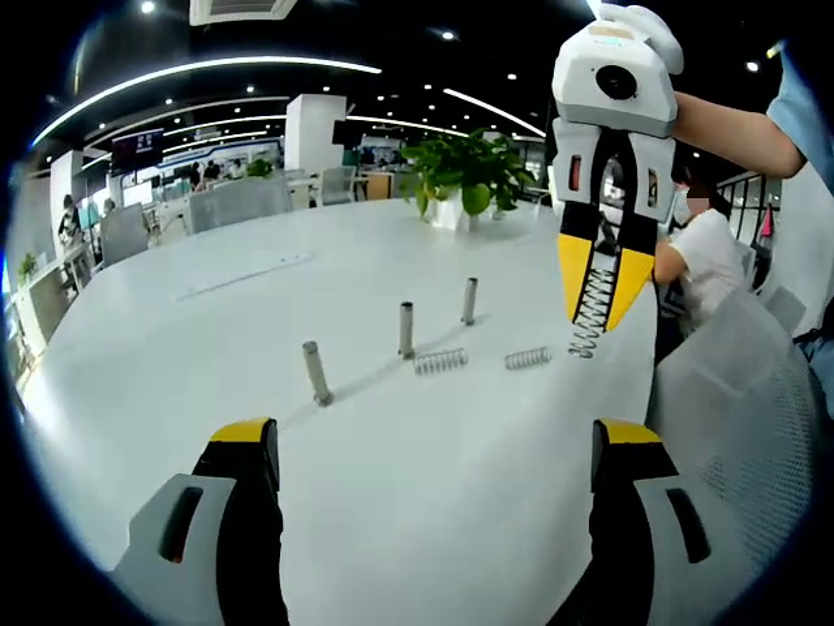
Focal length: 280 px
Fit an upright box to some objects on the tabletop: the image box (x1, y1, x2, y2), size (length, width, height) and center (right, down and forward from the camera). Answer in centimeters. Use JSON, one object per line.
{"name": "metal cylindrical pin", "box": [302, 342, 334, 406], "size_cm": [1.3, 0.6, 5.8], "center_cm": [-7.6, 5.0, 19.9]}

